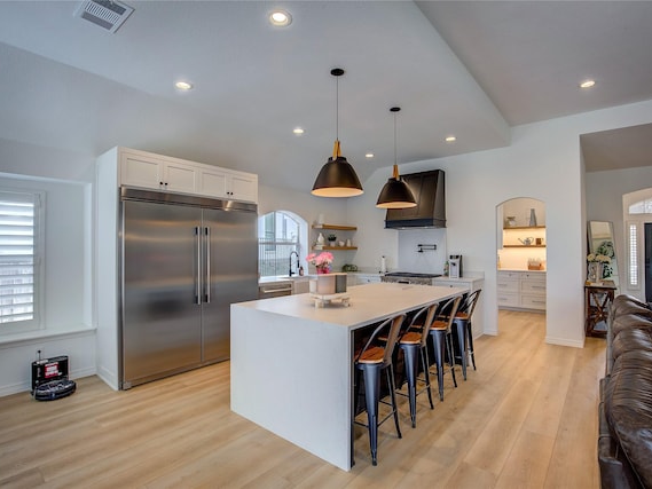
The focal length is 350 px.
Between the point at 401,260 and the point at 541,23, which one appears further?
the point at 401,260

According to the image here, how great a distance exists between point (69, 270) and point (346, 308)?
323 centimetres

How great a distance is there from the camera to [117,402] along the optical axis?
325cm

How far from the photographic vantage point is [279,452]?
244cm

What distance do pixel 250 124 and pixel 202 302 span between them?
2267mm

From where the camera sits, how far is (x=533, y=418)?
2889 millimetres

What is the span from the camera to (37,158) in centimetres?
353

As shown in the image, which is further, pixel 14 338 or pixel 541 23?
pixel 14 338

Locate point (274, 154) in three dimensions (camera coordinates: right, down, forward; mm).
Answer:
(-777, -1367, 5276)

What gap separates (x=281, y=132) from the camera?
15.5ft

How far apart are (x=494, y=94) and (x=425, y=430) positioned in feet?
12.7

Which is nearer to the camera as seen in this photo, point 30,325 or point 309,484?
point 309,484

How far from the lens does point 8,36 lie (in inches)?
101

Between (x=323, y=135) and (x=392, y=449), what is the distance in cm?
391

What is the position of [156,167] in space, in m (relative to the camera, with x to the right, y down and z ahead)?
(-1.83, -0.83, 3.79)

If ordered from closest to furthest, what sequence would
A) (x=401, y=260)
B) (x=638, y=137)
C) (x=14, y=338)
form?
1. (x=14, y=338)
2. (x=638, y=137)
3. (x=401, y=260)

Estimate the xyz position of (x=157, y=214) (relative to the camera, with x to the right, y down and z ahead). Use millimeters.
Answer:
(-1804, -320, 3759)

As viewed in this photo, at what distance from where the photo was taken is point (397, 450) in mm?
2459

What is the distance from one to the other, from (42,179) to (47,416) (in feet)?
7.59

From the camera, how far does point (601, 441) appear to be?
3.92 feet

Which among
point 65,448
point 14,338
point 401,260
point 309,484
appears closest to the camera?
point 309,484

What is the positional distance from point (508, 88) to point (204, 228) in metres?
3.95

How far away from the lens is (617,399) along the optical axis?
1.24 metres
